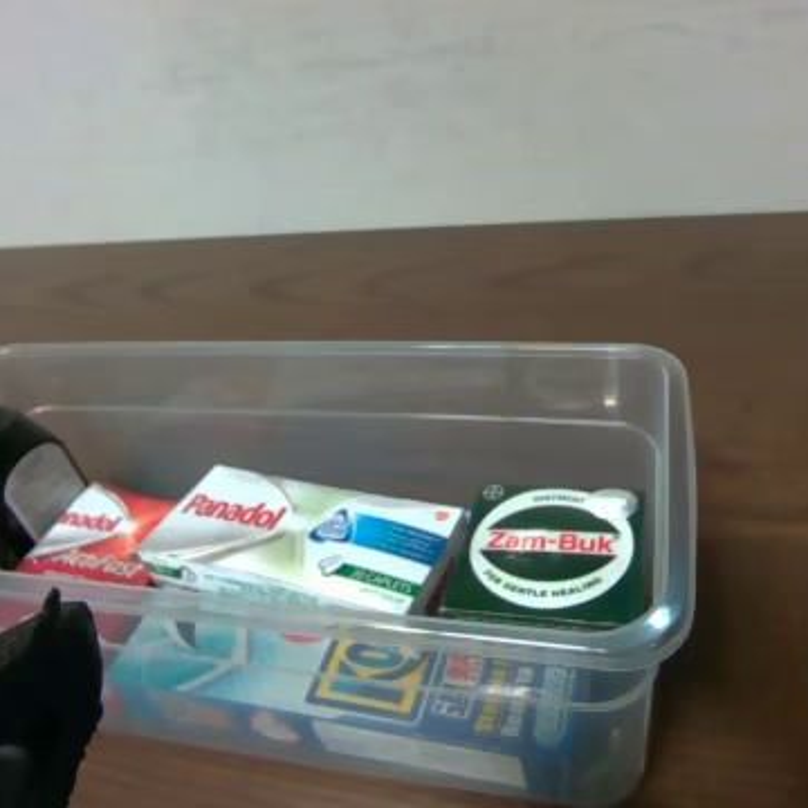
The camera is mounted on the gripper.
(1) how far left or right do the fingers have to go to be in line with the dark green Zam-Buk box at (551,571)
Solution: With respect to the gripper tips, the lateral displacement of the dark green Zam-Buk box is 0.030 m right.
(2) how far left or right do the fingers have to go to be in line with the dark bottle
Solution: To be in line with the dark bottle, the fingertips should slide 0.194 m left.
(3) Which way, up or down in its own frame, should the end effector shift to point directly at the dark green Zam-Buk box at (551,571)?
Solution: In gripper coordinates, pointing straight at the dark green Zam-Buk box at (551,571) requires the gripper to move down.
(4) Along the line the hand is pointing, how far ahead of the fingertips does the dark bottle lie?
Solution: Along where the gripper points, the separation between its tips and the dark bottle is 0.198 m.
